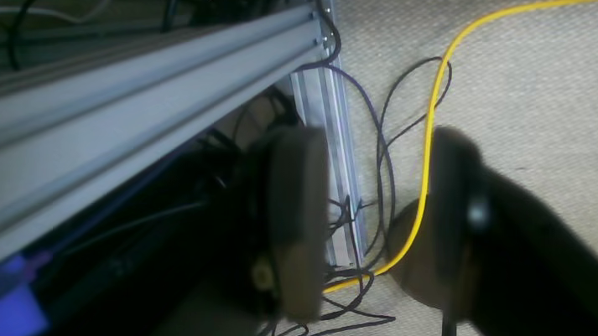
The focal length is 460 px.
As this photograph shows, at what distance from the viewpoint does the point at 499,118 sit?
658 millimetres

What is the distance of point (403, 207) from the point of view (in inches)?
30.54

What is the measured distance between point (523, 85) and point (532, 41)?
63 millimetres

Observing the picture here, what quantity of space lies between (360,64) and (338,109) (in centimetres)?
8.0

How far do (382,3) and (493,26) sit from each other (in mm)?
162

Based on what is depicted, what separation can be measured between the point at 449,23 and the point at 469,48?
0.04 m

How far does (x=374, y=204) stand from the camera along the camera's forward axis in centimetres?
79.1

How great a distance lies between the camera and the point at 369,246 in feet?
2.69

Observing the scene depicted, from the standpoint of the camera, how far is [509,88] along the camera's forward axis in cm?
63.9

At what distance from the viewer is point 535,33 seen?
23.73 inches

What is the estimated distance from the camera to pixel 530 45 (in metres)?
0.61

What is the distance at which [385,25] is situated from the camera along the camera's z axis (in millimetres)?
672

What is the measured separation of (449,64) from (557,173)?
0.787ft

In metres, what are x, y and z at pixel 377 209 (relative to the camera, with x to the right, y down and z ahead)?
(0.139, 0.072, 0.792)

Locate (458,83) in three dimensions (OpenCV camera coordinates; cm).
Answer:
(23.8, -12.7, 66.1)

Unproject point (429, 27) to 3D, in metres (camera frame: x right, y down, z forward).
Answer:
(0.192, -0.205, 0.653)

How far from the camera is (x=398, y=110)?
716 millimetres
